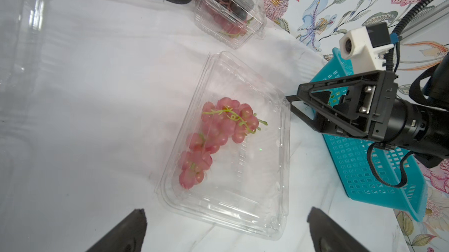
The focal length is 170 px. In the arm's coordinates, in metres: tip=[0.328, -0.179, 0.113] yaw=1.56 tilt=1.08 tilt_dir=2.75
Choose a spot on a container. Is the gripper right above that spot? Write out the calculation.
Container: pixel (239, 199)
Going straight down, the gripper lands at: (170, 219)
Error right in the image: about 0.089 m
Error up in the image: about 0.022 m
Image right, in the arm's axes = (cos(yaw), sin(yaw)) = (cos(1.56), sin(1.56)) = (0.011, 1.000)
Image up, in the arm's axes = (-sin(yaw), cos(yaw)) = (-1.000, 0.011)
Move = error right * image right + error up * image up = 0.089 * (0.011, 1.000) + 0.022 * (-1.000, 0.011) = (-0.021, 0.089) m
Goal = tip + move = (0.328, -0.179) + (-0.021, 0.089) = (0.307, -0.090) m
Length of the move = sqrt((-0.021)^2 + 0.089^2) = 0.091 m
Lined up (within 0.02 m)? 0.091 >= 0.02, so no
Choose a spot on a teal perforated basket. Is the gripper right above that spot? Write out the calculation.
Teal perforated basket: pixel (348, 150)
Going straight down, the gripper lands at: (170, 219)
Error right in the image: about 0.356 m
Error up in the image: about 0.124 m
Image right, in the arm's axes = (cos(yaw), sin(yaw)) = (cos(1.56), sin(1.56)) = (0.011, 1.000)
Image up, in the arm's axes = (-sin(yaw), cos(yaw)) = (-1.000, 0.011)
Move = error right * image right + error up * image up = 0.356 * (0.011, 1.000) + 0.124 * (-1.000, 0.011) = (-0.120, 0.357) m
Goal = tip + move = (0.328, -0.179) + (-0.120, 0.357) = (0.208, 0.178) m
Length of the move = sqrt((-0.120)^2 + 0.357^2) = 0.377 m
Lined up (within 0.02 m)? 0.377 >= 0.02, so no
